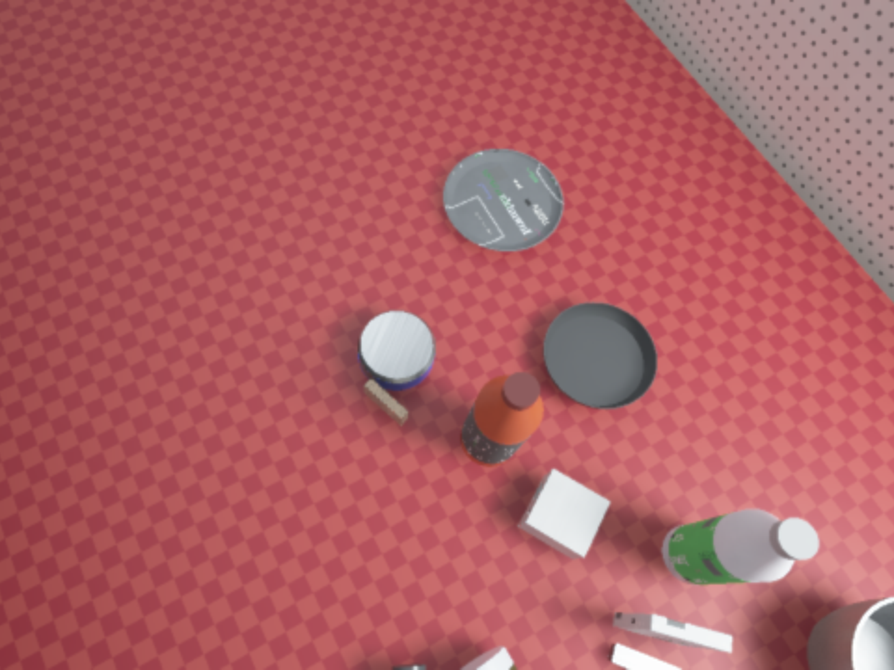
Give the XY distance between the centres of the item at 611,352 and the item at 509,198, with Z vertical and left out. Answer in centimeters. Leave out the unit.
22.5
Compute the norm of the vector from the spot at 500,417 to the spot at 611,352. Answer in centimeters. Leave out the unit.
23.8
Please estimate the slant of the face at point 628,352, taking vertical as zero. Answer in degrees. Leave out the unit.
89
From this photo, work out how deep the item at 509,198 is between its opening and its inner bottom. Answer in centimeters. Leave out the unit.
0.8
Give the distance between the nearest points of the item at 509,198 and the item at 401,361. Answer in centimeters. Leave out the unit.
12.4
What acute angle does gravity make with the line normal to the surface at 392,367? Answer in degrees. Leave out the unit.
1
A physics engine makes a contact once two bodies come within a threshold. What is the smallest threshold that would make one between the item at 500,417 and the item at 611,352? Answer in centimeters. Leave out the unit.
6.0
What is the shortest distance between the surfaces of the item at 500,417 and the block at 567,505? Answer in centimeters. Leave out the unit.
3.8
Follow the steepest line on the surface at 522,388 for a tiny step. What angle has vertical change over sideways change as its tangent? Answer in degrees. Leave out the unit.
0
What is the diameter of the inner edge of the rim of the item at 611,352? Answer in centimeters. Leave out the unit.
12.2
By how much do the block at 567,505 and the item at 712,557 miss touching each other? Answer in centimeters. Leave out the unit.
7.2
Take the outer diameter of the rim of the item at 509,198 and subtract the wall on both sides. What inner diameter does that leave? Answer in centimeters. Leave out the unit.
14.2
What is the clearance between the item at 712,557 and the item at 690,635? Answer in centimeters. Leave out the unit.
4.5
